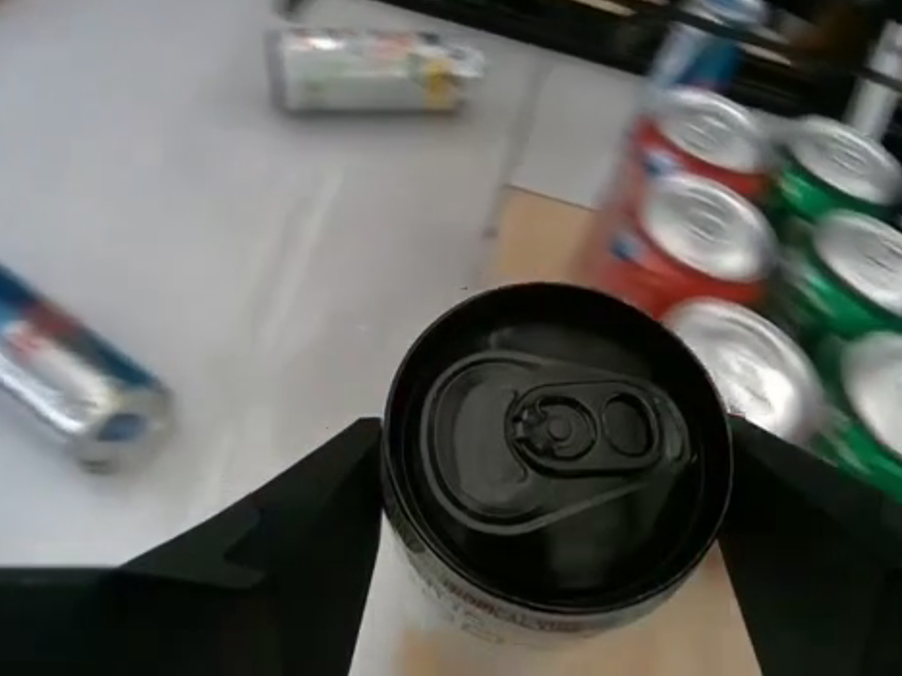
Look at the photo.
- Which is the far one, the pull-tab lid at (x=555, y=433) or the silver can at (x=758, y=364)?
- the silver can
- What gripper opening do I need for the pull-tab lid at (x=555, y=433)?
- about 2.5 centimetres
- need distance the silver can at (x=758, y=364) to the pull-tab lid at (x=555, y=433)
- about 15.0 centimetres
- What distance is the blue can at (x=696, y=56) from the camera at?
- about 45.7 centimetres
